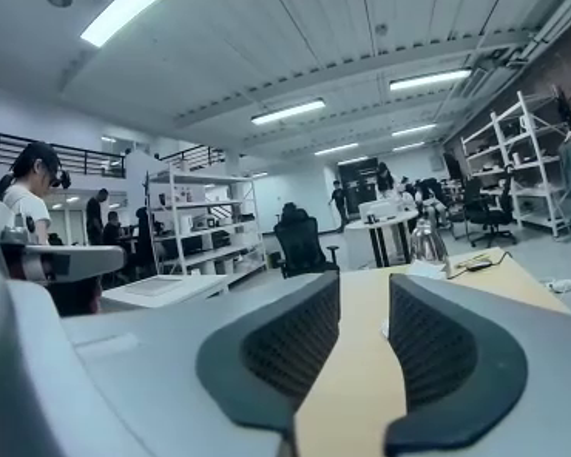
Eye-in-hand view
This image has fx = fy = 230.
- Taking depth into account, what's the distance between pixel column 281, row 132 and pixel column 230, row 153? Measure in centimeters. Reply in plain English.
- The distance of pixel column 281, row 132 from pixel column 230, row 153 is about 123.6 centimeters.
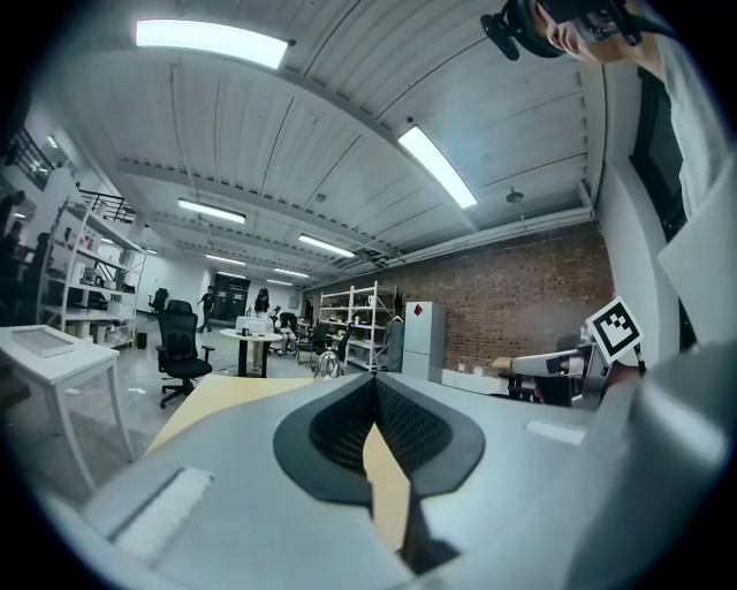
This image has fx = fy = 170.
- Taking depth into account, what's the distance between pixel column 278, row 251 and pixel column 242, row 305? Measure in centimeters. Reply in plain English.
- The distance of pixel column 278, row 251 from pixel column 242, row 305 is about 260.4 centimeters.
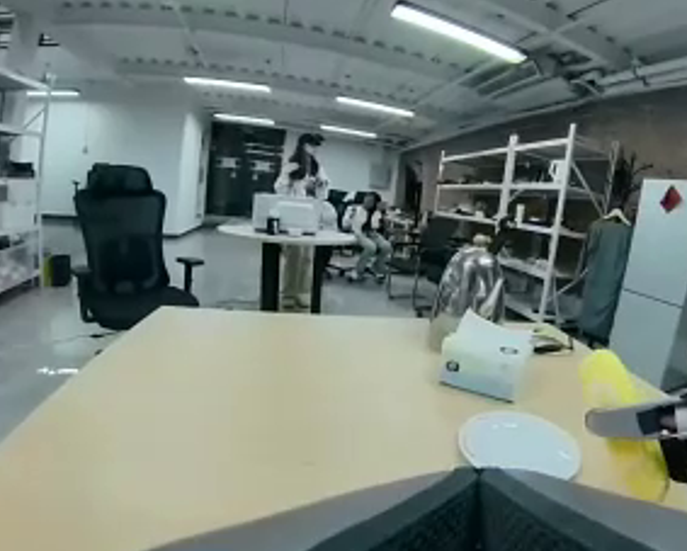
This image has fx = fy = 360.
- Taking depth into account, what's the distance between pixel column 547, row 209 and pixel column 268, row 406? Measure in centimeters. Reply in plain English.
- The distance of pixel column 547, row 209 from pixel column 268, row 406 is about 387.4 centimeters.
